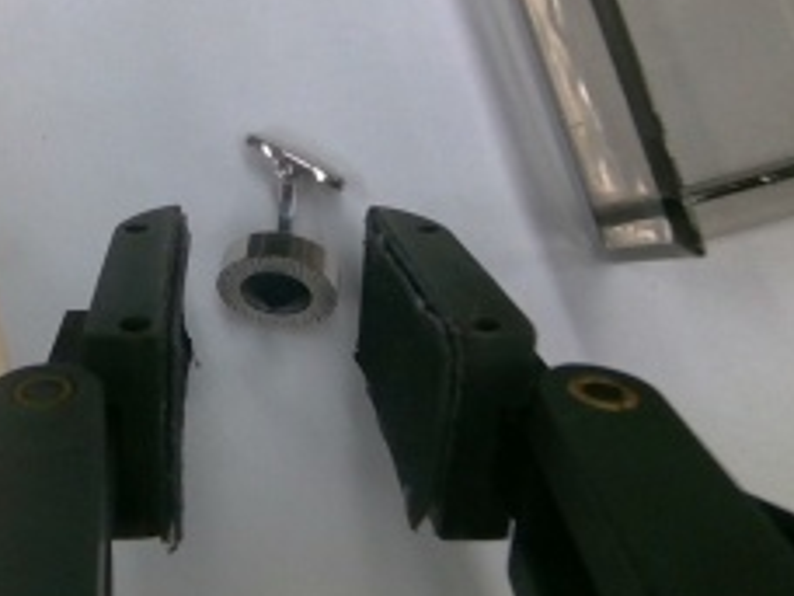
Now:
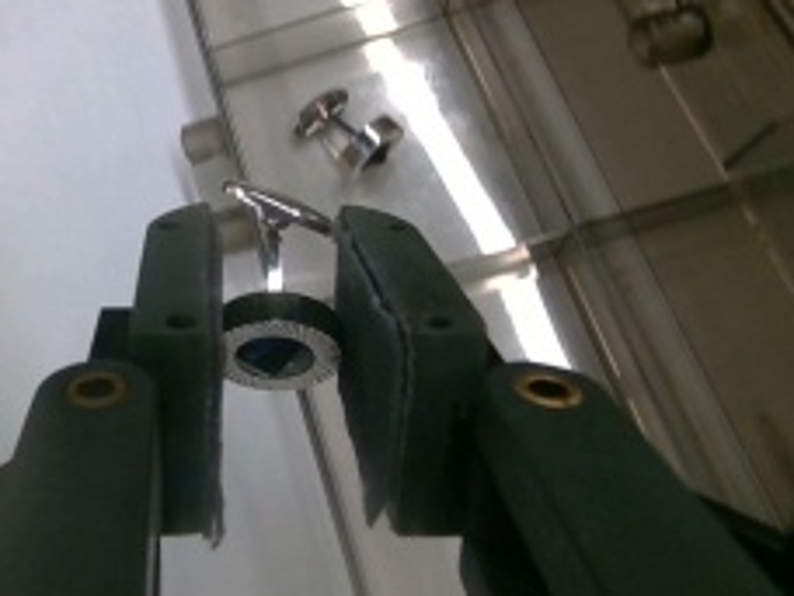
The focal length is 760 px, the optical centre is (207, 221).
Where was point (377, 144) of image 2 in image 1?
out of view
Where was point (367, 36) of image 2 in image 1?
out of view
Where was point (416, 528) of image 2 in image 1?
on the gripper
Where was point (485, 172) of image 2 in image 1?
out of view
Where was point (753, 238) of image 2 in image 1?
out of view
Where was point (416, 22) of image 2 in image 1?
out of view
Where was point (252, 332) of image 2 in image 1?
on the gripper
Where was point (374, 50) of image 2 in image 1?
out of view
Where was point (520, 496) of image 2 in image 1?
on the gripper
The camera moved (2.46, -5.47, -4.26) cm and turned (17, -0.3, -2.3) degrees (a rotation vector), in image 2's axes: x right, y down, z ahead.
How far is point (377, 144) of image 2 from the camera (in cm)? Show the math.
In image 1: out of view, so can't triangulate
Depth ≈ 18.9 cm
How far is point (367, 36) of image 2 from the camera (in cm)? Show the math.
In image 1: out of view, so can't triangulate
Depth ≈ 20.7 cm
